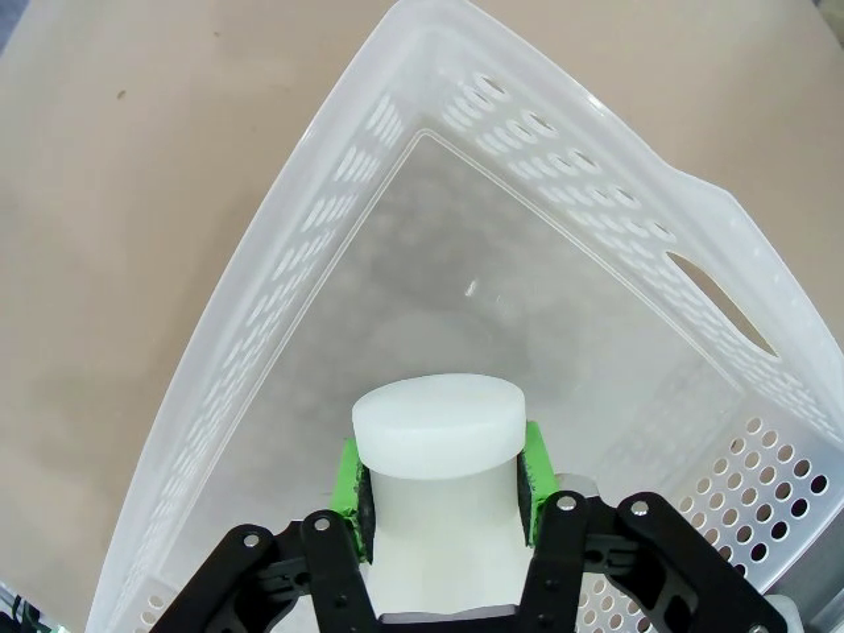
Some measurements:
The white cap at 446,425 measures 47 mm across.
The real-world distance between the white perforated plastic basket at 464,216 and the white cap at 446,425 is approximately 70 mm.
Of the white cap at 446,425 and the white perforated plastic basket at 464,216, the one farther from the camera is the white perforated plastic basket.
